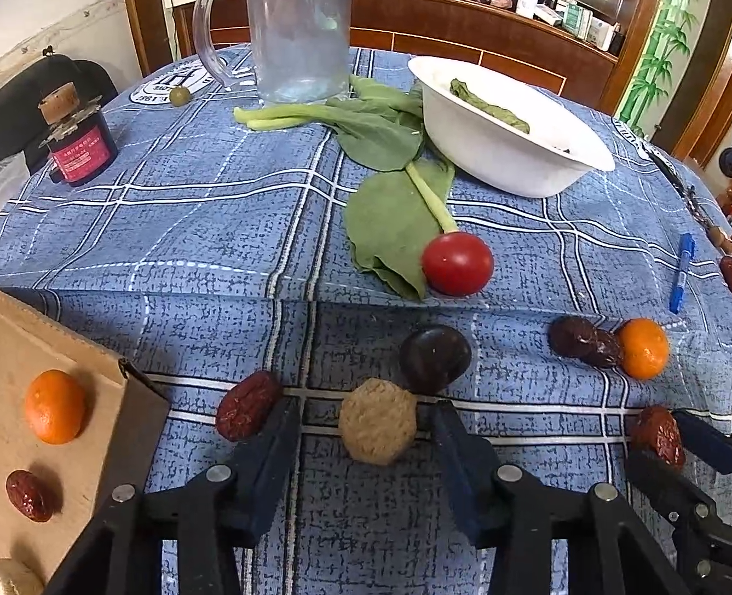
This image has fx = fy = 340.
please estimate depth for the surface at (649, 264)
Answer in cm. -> Close to 18.5 cm.
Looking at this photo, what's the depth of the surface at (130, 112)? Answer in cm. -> The camera is 26.1 cm from the surface at (130, 112).
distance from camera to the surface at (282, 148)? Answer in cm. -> 21.3 cm from the camera.
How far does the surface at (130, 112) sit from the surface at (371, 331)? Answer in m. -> I'd say 0.363 m.
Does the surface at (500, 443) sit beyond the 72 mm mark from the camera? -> yes
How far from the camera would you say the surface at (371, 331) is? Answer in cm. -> Around 14.2 cm.
